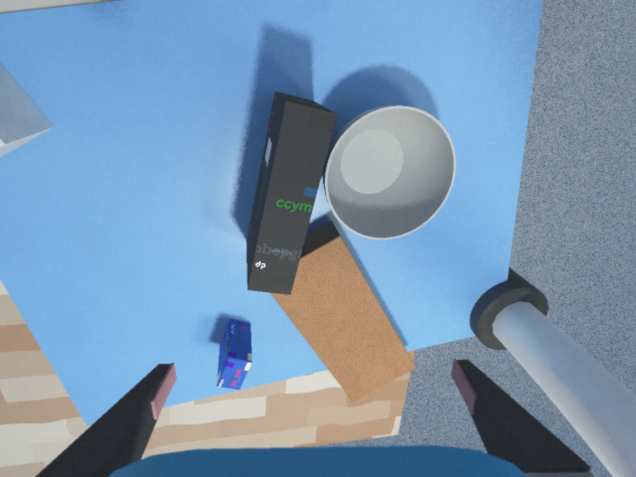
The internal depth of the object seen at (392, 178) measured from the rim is 5.0 centimeters.
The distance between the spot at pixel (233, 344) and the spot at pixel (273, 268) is 12.1 centimeters.
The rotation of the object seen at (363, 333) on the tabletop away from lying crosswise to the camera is 62°.
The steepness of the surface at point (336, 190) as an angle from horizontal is 57°.
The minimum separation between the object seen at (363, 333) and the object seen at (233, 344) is 4.6 centimeters.
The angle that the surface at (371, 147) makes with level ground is 0°.
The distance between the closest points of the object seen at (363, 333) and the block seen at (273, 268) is 0.4 centimeters.
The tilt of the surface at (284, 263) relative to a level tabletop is 0°.
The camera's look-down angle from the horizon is 63°.
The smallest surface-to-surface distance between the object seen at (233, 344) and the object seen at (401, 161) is 15.1 centimeters.
